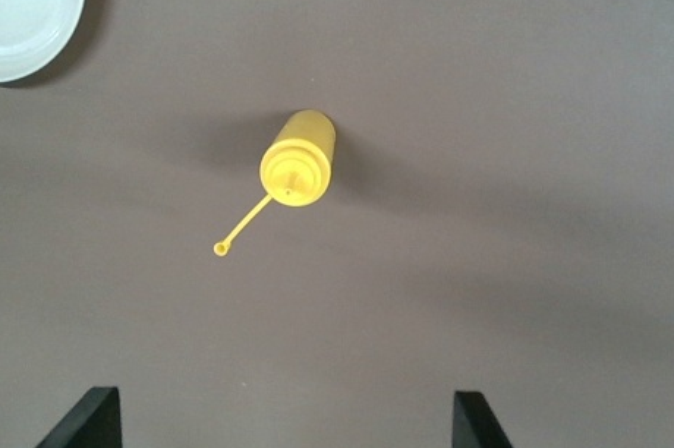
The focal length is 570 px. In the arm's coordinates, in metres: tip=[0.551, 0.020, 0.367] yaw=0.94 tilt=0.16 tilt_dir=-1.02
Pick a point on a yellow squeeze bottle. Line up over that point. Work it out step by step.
Yellow squeeze bottle: at (298, 158)
Going straight down, the gripper lands at: (336, 156)
Gap right in the picture ≈ -0.019 m
Gap up in the picture ≈ 0.028 m
Picture right, in the arm's axes = (cos(yaw), sin(yaw)) = (cos(0.94), sin(0.94)) = (0.590, 0.808)
Picture up, in the arm's axes = (-sin(yaw), cos(yaw)) = (-0.808, 0.590)
Move = gap right × picture right + gap up × picture up = -0.019 × (0.590, 0.808) + 0.028 × (-0.808, 0.590) = (-0.034, 0.001) m
Goal = tip + move = (0.551, 0.020) + (-0.034, 0.001) = (0.517, 0.021) m
Distance to move = √((-0.034)² + 0.001²) = 0.034 m
Lined up before the move (within 0.02 m)? 0.034 ≥ 0.02, so no
